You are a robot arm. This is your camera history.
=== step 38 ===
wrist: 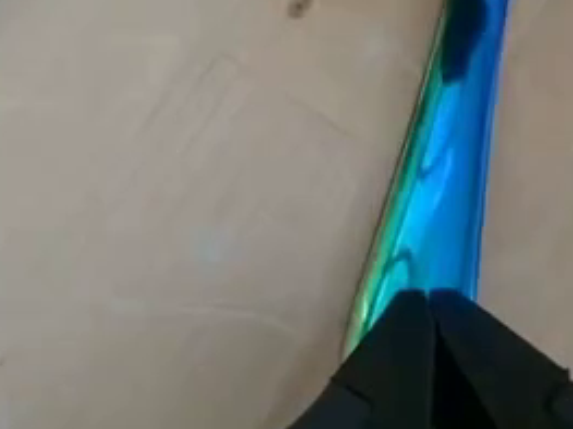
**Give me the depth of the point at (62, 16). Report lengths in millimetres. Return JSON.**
{"estimate_mm": 125}

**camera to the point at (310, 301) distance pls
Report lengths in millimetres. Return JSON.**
{"estimate_mm": 114}

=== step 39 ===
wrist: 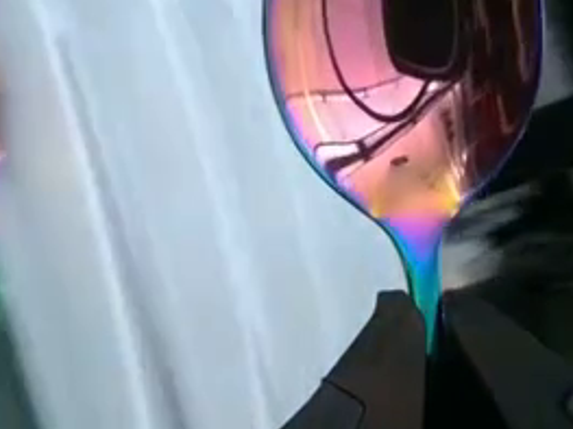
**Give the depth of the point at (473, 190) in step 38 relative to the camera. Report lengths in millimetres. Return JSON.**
{"estimate_mm": 115}

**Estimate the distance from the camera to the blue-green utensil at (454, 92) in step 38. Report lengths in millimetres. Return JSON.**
{"estimate_mm": 117}

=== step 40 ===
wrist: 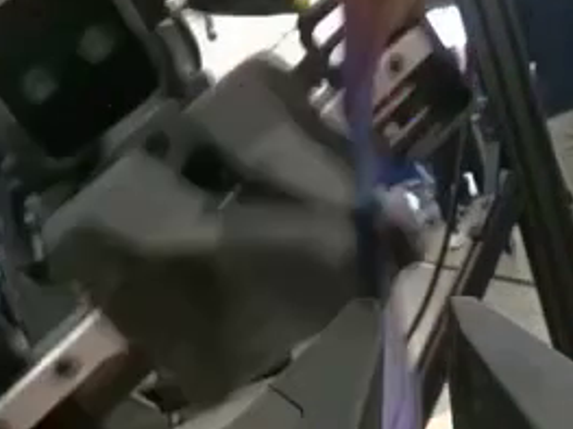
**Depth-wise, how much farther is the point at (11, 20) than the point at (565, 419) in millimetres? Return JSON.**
{"estimate_mm": 116}

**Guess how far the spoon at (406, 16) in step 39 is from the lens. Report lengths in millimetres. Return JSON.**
{"estimate_mm": 94}

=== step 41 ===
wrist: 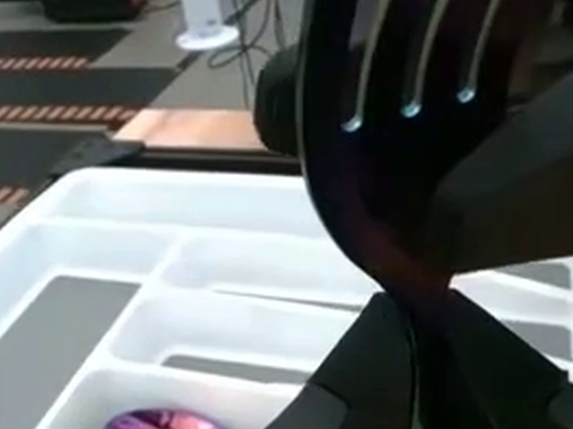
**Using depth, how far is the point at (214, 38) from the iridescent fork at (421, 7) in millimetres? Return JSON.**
{"estimate_mm": 3264}

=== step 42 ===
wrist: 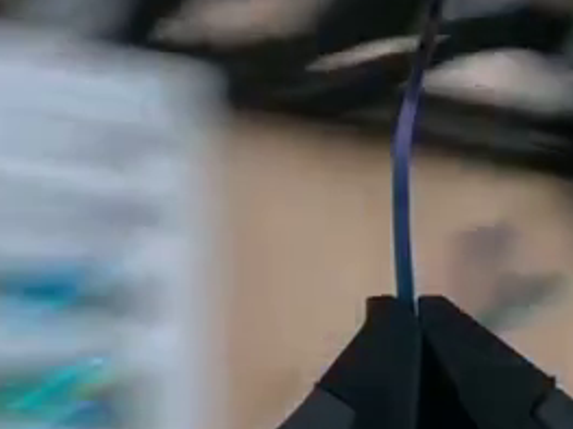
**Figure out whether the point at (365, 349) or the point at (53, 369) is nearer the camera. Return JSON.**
{"estimate": "point at (365, 349)"}

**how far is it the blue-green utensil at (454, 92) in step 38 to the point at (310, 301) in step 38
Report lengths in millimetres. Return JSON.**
{"estimate_mm": 42}

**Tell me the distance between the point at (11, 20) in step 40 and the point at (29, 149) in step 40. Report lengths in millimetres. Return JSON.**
{"estimate_mm": 33}

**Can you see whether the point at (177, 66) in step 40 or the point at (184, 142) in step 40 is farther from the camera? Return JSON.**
{"estimate": "point at (177, 66) in step 40"}

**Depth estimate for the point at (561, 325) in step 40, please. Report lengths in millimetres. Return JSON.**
{"estimate_mm": 542}

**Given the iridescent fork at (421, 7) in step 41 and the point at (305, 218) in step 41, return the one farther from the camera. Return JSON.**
{"estimate": "point at (305, 218) in step 41"}

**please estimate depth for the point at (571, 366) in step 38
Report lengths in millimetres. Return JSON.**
{"estimate_mm": 112}

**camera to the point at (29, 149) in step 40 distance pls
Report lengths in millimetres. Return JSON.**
{"estimate_mm": 192}

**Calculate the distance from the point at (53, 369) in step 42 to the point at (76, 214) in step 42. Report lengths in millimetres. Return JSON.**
{"estimate_mm": 88}

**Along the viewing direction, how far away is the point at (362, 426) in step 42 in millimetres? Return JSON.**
{"estimate_mm": 64}

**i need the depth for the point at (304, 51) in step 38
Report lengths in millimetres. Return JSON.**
{"estimate_mm": 124}

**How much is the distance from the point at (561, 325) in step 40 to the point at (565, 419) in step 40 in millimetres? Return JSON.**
{"estimate_mm": 519}

